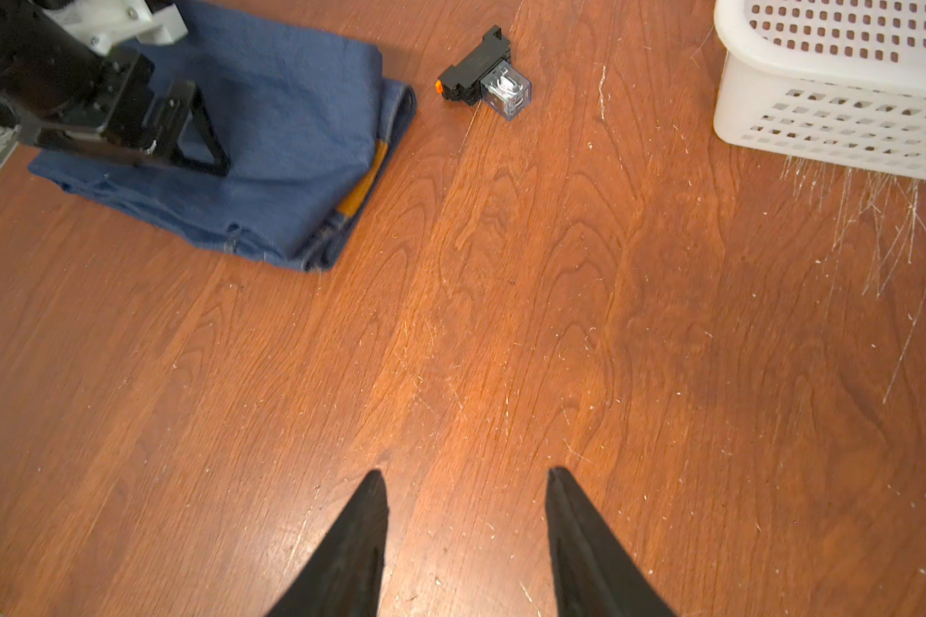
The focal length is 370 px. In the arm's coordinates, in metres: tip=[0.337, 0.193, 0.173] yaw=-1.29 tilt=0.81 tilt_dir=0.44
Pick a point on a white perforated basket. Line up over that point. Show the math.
White perforated basket: pixel (871, 69)
Spot straight below the gripper: (504, 441)
Offset right in the picture ≈ 0.184 m
Offset up in the picture ≈ 0.156 m
Picture right, in the arm's axes = (cos(yaw), sin(yaw)) = (cos(-1.29), sin(-1.29)) = (0.277, -0.961)
Picture up, in the arm's axes = (-sin(yaw), cos(yaw)) = (0.961, 0.277)
Move = offset right × picture right + offset up × picture up = 0.184 × (0.277, -0.961) + 0.156 × (0.961, 0.277) = (0.201, -0.134) m
Target = tip + move = (0.337, 0.193) + (0.201, -0.134) = (0.538, 0.059) m
Length of the move = √(0.201² + (-0.134)²) = 0.242 m
Lined up already (within 0.02 m)? 0.242 ≥ 0.02, so no
